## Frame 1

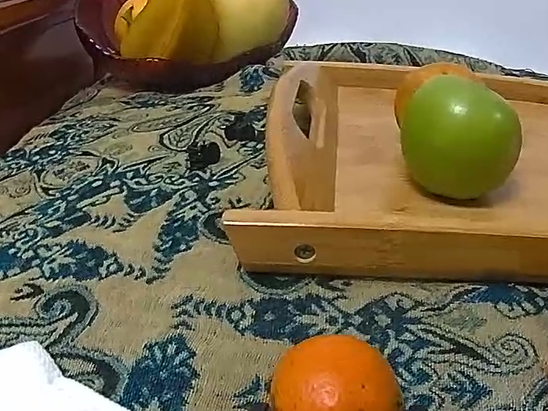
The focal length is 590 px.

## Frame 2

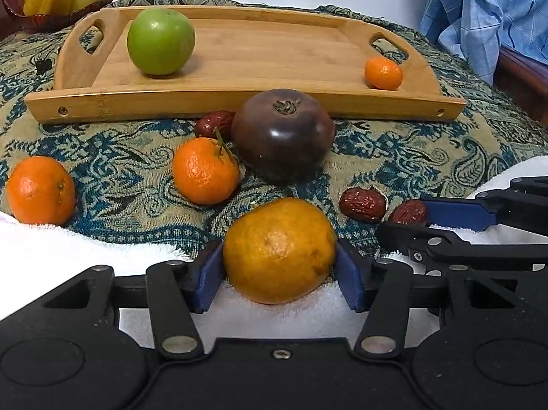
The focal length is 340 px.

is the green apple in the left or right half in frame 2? left
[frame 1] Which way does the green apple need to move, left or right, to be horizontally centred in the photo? left
